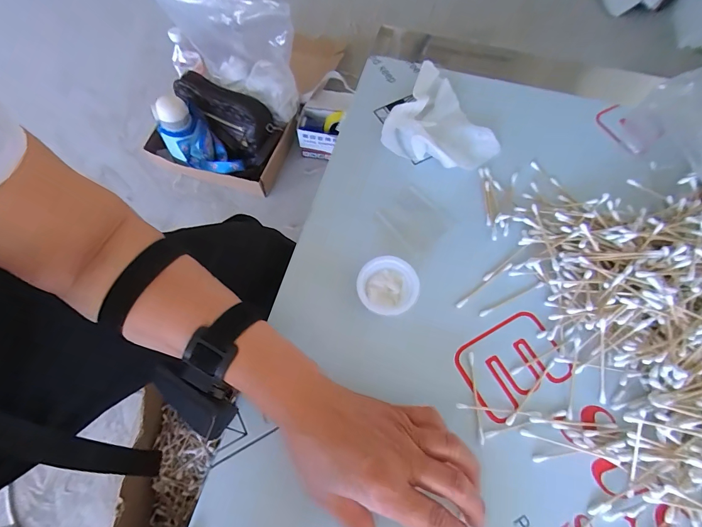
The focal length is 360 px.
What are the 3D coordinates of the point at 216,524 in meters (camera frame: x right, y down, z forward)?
(-0.103, 0.200, 0.273)

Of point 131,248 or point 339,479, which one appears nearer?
point 339,479

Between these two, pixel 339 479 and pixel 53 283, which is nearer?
pixel 339 479

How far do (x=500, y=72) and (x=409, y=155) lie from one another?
20.0 centimetres

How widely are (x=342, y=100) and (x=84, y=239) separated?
2.761 feet

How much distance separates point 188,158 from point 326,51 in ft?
1.71

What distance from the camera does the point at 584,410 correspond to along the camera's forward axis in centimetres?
30.3

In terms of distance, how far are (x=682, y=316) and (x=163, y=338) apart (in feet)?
1.38

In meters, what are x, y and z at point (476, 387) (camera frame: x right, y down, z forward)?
(0.111, 0.109, 0.313)

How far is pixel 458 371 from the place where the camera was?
1.036 ft

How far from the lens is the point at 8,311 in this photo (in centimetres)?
26.5

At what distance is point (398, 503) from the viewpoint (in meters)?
0.23

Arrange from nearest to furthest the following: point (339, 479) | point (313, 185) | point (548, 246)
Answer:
point (339, 479) < point (548, 246) < point (313, 185)

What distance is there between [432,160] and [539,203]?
0.401ft

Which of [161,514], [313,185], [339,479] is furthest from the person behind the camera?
[313,185]

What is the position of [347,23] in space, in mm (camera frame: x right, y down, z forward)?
(-12, -780, 1156)

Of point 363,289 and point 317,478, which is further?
point 363,289

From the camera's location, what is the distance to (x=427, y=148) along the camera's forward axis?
38.6cm

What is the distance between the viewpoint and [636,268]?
32.4cm

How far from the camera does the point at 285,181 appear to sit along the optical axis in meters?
0.97

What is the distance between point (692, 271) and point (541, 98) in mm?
264

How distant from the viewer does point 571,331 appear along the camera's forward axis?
0.32 meters

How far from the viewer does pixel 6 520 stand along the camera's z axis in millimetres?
631
